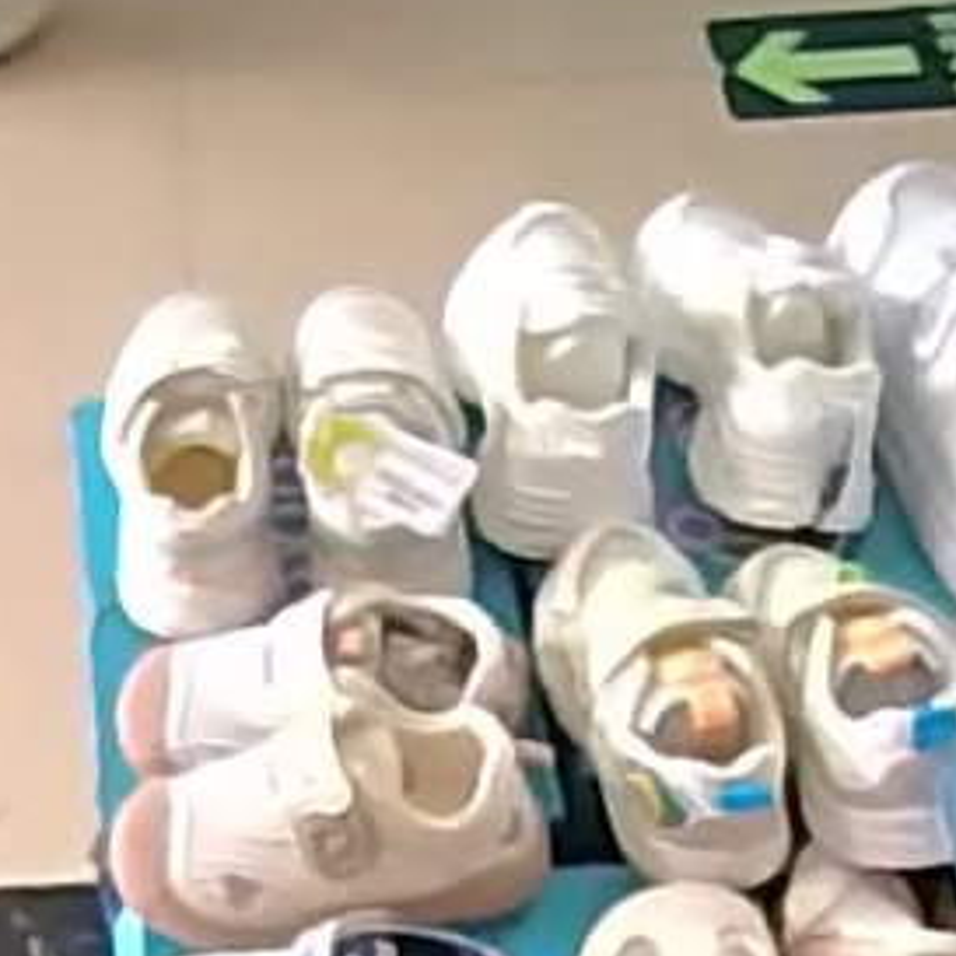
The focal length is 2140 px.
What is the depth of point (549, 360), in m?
0.934
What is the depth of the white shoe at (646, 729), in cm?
86.4
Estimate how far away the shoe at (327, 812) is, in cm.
84.5
